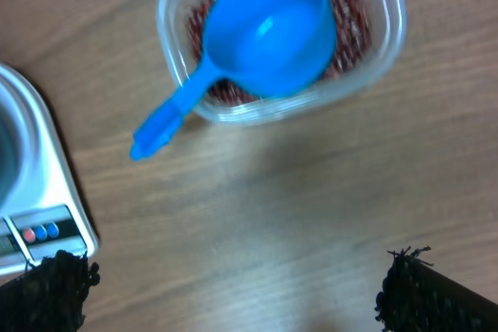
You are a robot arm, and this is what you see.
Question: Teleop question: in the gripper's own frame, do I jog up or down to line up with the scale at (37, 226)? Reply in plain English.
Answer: In the tool frame, the vertical direction toward the scale at (37, 226) is down.

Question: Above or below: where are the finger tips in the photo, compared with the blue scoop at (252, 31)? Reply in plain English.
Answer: In the photo, the finger tips are below the blue scoop at (252, 31).

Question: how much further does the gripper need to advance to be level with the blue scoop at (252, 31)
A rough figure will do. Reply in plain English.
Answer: The remaining forward travel before the fingers are even with the blue scoop at (252, 31) is 16 cm.

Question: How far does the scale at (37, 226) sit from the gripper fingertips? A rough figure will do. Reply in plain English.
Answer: Right now, the scale at (37, 226) is 30 cm from the gripper tips.

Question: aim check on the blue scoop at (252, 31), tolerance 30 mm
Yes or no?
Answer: No

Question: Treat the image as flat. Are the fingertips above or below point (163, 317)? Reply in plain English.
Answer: In the image, the fingertips are above point (163, 317).

